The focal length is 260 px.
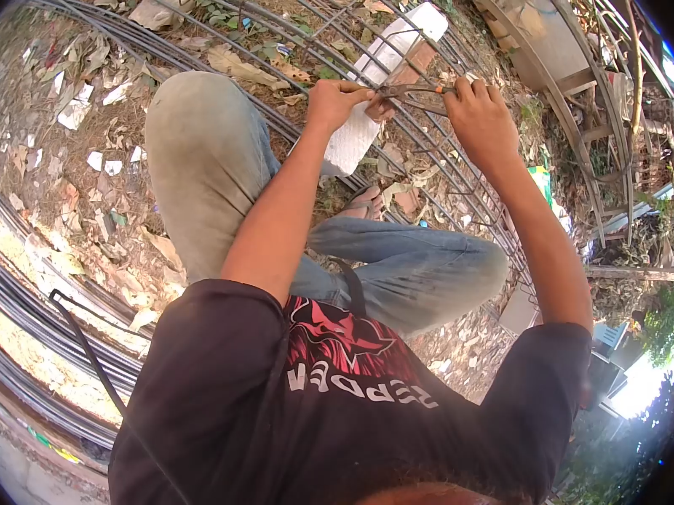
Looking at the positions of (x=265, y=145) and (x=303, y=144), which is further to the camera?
(x=303, y=144)

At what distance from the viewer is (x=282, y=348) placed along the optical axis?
0.23m

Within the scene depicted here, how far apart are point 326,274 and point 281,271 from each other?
0.15 meters

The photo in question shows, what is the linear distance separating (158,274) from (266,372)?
581mm

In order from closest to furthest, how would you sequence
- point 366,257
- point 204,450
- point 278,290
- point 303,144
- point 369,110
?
point 204,450
point 278,290
point 303,144
point 369,110
point 366,257

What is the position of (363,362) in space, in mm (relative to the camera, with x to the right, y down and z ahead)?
(31, 124, 274)

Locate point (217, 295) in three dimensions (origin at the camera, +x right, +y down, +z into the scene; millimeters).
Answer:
(-102, 37, 202)

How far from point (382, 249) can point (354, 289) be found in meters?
0.17

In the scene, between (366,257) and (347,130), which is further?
(366,257)

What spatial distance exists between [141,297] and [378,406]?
0.70 m

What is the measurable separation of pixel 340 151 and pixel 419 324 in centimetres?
35.8

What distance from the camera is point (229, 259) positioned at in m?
0.27

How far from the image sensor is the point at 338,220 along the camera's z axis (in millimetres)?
651

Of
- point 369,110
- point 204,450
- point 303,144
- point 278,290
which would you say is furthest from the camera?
point 369,110

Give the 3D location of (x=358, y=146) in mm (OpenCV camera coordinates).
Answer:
(44, -210, 483)

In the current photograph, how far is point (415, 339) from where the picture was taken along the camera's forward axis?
1017 mm

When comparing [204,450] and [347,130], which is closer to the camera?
[204,450]

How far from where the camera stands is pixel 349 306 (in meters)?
0.43

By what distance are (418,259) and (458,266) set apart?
0.268 ft

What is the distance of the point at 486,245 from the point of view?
431 millimetres

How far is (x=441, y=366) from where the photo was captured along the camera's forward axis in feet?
3.77

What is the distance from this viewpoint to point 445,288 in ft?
1.43

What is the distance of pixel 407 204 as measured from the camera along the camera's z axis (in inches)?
31.95
